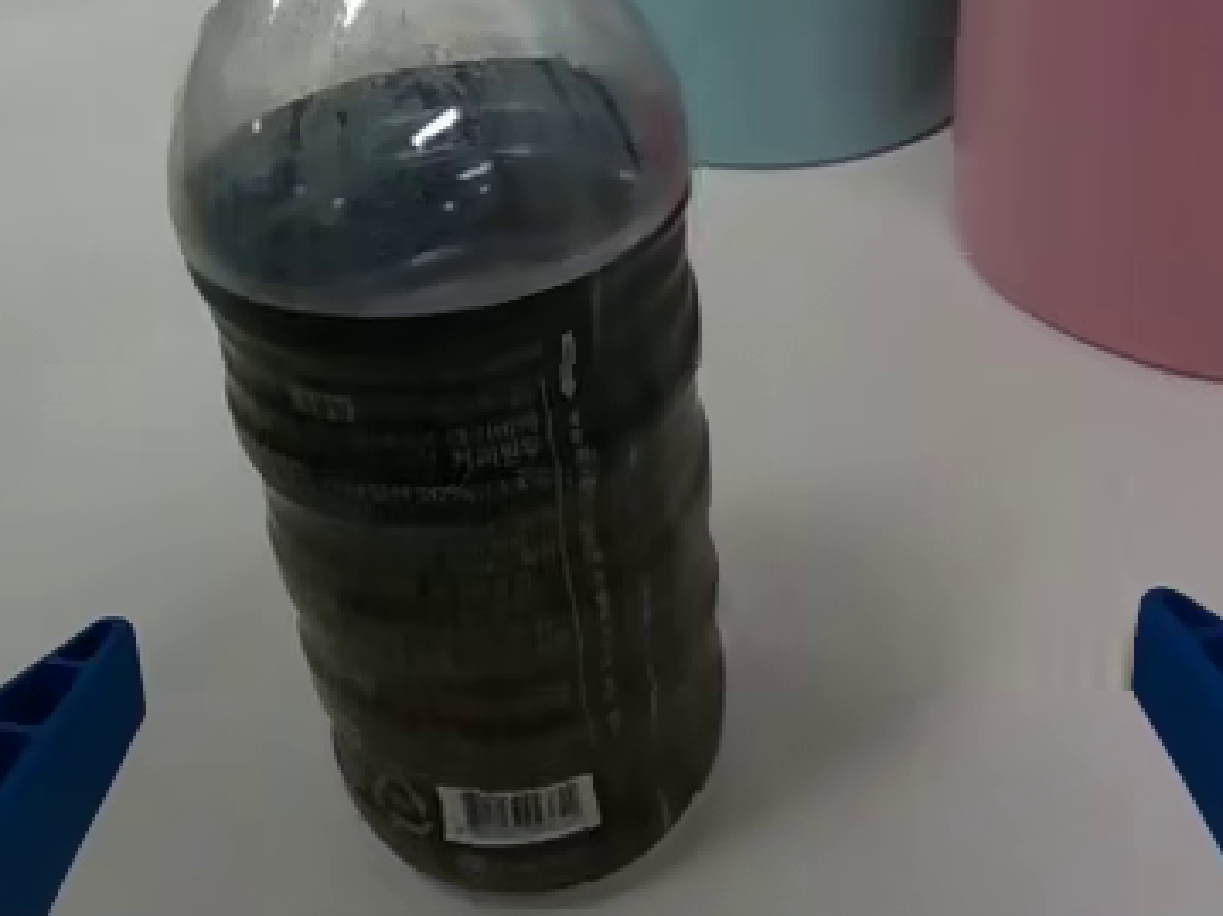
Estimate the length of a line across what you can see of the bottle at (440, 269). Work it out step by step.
Physical size ≈ 6.2 cm
Endpoints: (198, 286), (684, 253)
Size in pixels = √((684 − 198)² + (286 − 253)²) = 487 px
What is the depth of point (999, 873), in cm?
21.6
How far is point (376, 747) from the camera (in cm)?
20.5
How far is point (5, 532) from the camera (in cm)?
30.1
